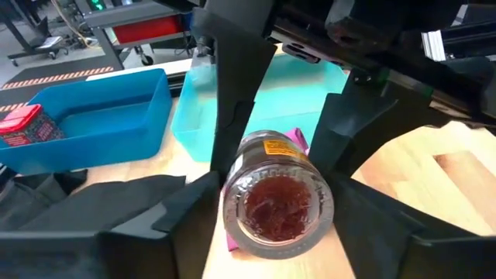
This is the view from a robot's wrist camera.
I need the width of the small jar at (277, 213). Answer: About 3.8 cm.
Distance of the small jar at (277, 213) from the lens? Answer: I'd estimate 8.9 cm.
